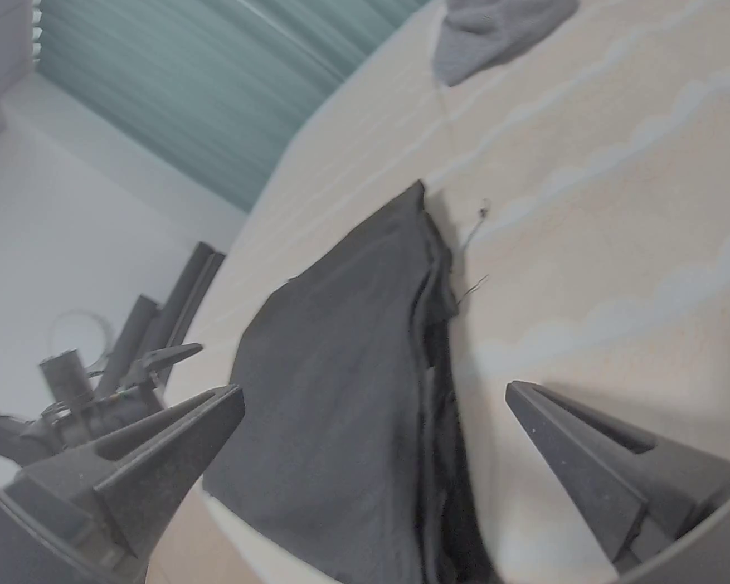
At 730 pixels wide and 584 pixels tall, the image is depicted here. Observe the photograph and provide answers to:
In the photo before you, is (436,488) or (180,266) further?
(180,266)

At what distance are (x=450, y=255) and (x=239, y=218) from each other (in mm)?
2681

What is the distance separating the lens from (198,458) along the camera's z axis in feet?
0.232

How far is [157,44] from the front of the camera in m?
1.158

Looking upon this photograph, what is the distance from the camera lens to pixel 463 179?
190 mm

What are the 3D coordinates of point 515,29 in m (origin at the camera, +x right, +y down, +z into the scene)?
(0.132, -0.220, 0.168)

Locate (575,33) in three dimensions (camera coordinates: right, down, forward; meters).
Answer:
(0.173, -0.201, 0.141)

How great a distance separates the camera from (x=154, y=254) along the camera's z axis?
2.041 metres

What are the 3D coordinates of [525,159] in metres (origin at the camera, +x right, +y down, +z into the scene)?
(0.099, -0.079, 0.151)

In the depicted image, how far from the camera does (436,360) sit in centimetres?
14.4

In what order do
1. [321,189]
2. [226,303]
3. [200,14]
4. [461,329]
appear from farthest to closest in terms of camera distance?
[200,14]
[226,303]
[321,189]
[461,329]

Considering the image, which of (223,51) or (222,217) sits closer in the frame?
(223,51)

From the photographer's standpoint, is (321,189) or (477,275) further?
(321,189)

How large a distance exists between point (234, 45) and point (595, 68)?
1884 millimetres

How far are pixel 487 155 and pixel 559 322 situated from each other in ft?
0.430

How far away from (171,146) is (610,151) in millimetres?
2729

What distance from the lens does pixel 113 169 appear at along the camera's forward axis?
1760 millimetres

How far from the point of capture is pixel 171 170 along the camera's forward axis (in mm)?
2095

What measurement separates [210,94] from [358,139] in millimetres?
1793

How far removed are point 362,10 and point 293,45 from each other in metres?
0.433

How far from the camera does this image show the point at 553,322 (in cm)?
10.9

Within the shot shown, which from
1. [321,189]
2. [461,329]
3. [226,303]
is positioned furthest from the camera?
[226,303]

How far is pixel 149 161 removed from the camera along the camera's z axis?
1.967 metres
